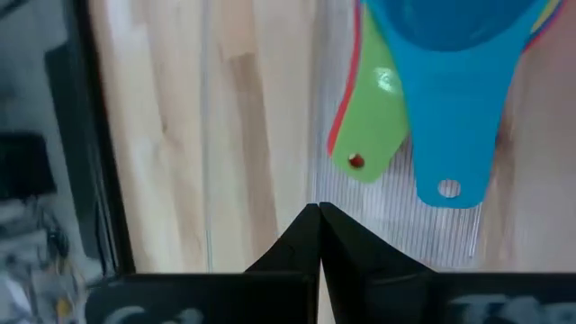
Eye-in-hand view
Operator: How far into the scene is the point at (170, 49), counting from the camera?
Robot: 293 millimeters
Operator: Pick the farther one: the point at (248, 20) or the point at (145, 215).
Robot: the point at (145, 215)
Operator: Depth of the point at (83, 172) from the viewer?
Robot: 375 millimeters
Operator: Which one is closer to the lens, the point at (201, 168) or the point at (378, 209), in this image?
Robot: the point at (378, 209)
Operator: Give me the direct distance from the point at (248, 20) to the point at (83, 172).
Robot: 297 millimeters
Operator: Looking at this photo, what's the depth of the point at (101, 75)?
Robot: 352 millimeters
